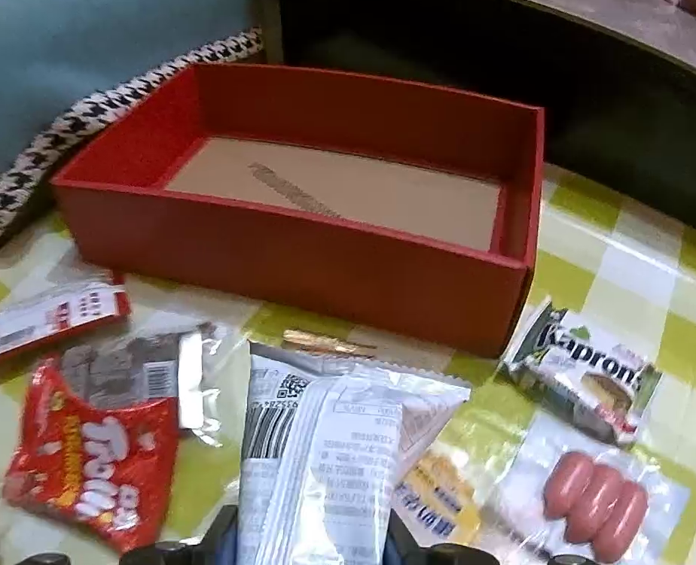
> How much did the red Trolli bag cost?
The photo doesn't show its price, so I can't tell.
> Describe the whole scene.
An open red box with nothing in it sits on a green and white checkered tablecloth. Several snack packages lie in front of it, including a red Trolli bag, a Kaprona packet and a clear pack of pink sausage-like pieces. A gripper at the bottom of the view is holding a white packet with printed text and a barcode.
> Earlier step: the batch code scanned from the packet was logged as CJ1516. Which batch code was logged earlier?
CJ1516
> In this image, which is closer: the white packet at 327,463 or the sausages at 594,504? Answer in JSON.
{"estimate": "white packet"}
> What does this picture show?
A gripper holds a white packet in front of an empty red box, with several packaged snacks lying around on a checkered tablecloth.
